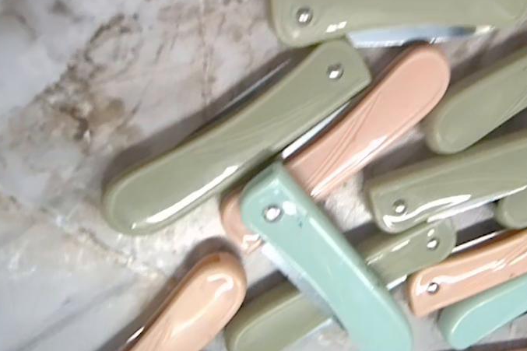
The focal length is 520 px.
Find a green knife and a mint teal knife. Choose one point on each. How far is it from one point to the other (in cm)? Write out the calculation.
Green knife: at (472, 319), depth ~ 22.6 cm
Mint teal knife: at (305, 247), depth ~ 18.3 cm
Difference across the image ~ 8.0 cm
Depth difference = 22.6 - 18.3 = 4.3 cm
Straight-line distance = sqrt(difference across the image**2 + depth difference**2) = sqrt(8.0**2 + 4.3**2) = 9.1 cm
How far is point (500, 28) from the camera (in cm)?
20.5
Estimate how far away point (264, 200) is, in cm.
17.4
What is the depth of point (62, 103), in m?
0.17
